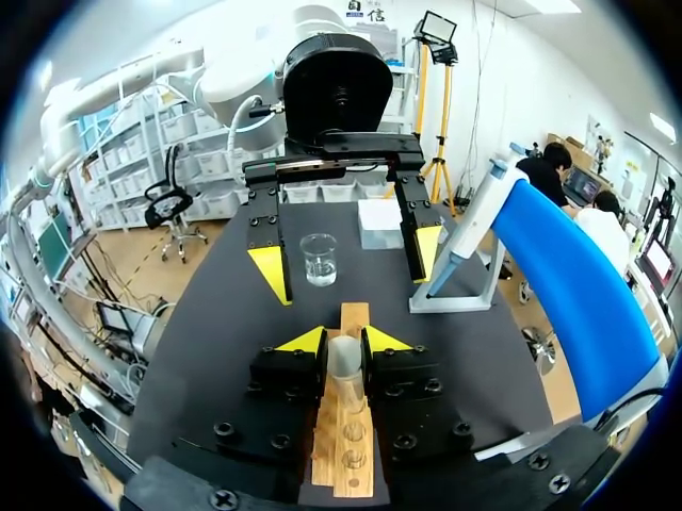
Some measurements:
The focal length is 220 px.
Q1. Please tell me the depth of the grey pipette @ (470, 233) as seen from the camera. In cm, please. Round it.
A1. around 22 cm

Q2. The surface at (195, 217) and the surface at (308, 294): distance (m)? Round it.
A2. around 2.25 m

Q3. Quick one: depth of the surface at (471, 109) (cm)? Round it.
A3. around 175 cm

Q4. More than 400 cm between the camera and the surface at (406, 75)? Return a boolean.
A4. false

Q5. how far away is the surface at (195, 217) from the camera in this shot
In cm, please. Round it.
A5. around 201 cm

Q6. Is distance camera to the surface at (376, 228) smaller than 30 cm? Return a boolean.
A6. false

